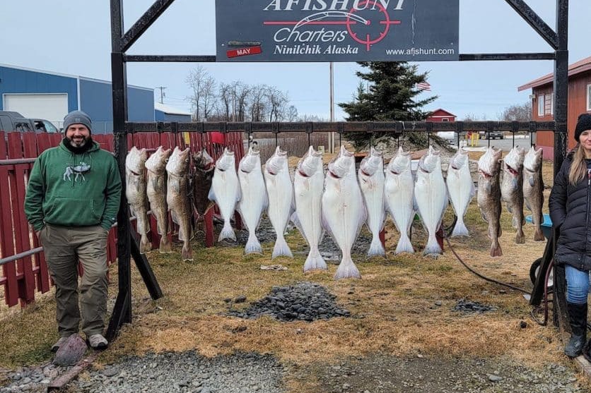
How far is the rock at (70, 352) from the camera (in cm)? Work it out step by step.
Endpoints: (55, 365), (82, 338)
Actual size ~ 31.8 cm
Size in the image = sqrt((82 - 55)**2 + (365 - 338)**2) = 38 px
Focal length ~ 580 px
Distance = focal length * actual size / size in the image = 580 * 31.8 / 38 = 485.4 cm
